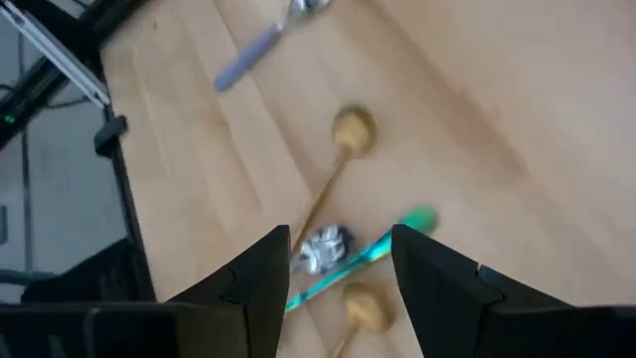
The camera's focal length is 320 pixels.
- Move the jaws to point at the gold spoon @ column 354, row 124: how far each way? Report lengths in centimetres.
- You'd go 1.9 cm right and 0.8 cm up.
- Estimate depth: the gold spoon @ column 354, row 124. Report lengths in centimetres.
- 25.3 cm.
